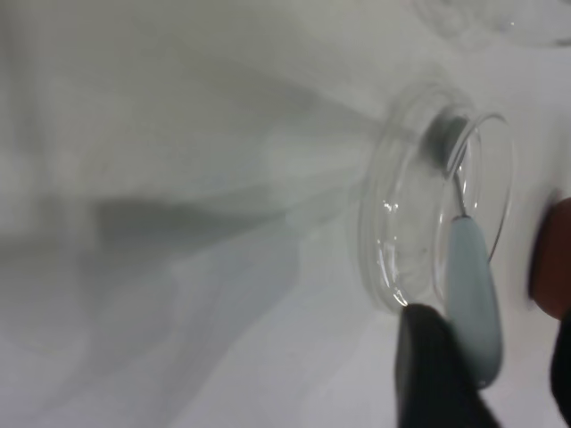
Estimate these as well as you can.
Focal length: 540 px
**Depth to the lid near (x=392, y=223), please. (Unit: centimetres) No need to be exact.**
21 cm

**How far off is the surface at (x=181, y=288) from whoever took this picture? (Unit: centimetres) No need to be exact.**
13 cm

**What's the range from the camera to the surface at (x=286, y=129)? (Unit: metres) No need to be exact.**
0.15 m

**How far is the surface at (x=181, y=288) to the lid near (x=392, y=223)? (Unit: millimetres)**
102 mm

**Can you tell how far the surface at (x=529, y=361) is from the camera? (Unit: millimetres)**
447 mm

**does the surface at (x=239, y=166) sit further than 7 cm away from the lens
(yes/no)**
yes

